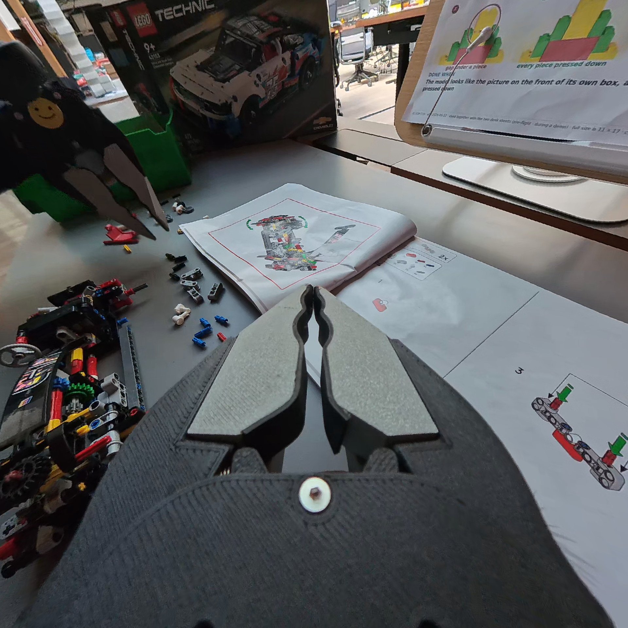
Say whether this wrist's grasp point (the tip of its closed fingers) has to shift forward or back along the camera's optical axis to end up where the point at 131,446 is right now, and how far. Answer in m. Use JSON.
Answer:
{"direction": "back", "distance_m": 0.091}

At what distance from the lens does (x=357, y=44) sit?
3988 millimetres

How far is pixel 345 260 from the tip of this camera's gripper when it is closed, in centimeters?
12.7

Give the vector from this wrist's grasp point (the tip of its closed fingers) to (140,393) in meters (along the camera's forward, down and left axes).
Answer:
(0.058, 0.078, 0.139)

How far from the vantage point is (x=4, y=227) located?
2.76 m

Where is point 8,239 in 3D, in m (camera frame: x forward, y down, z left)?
(2.493, -0.707, 2.892)

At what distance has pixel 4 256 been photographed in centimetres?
220.2

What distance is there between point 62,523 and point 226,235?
0.30 meters

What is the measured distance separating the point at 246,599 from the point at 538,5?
42.6 centimetres

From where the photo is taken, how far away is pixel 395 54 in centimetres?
466.3

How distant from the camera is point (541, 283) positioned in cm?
22.5

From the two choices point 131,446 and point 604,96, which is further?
point 604,96

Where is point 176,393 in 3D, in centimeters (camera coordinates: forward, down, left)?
(7.4, 2.2, 3.9)

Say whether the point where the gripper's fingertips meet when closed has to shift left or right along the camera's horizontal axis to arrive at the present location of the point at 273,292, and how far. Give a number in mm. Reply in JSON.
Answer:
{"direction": "left", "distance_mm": 36}

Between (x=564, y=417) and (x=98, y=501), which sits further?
(x=564, y=417)

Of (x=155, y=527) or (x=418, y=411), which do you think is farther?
(x=418, y=411)

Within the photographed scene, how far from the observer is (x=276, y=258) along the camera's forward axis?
0.29 meters

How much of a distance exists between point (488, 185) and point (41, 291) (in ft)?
1.99

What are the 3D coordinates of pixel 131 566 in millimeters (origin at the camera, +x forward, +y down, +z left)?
(41, 39, 28)

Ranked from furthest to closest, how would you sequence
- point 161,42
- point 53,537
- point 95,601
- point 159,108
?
point 159,108 → point 161,42 → point 53,537 → point 95,601

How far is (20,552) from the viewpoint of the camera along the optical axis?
0.457 ft

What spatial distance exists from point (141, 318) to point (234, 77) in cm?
59.0

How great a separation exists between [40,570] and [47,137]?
14.23 inches

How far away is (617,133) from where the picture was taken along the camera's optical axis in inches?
8.15

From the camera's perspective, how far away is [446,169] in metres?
0.39

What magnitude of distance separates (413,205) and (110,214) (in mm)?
370

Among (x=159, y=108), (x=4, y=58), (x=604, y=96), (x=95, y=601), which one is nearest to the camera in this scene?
(x=95, y=601)
